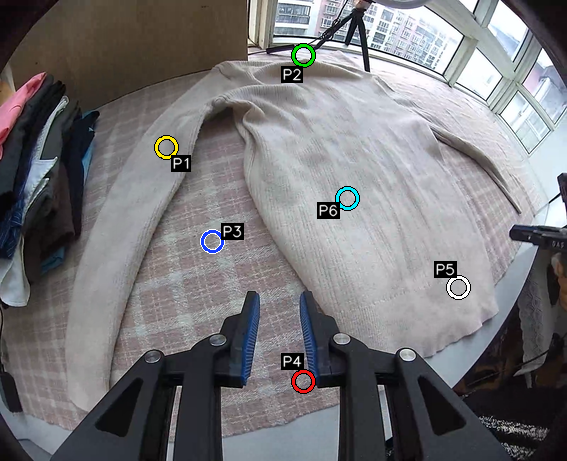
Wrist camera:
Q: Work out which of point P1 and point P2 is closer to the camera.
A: point P1
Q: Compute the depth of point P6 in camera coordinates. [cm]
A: 22.0
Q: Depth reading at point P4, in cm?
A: 15.2
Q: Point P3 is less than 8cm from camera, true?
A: nope
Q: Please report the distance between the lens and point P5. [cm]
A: 18.7
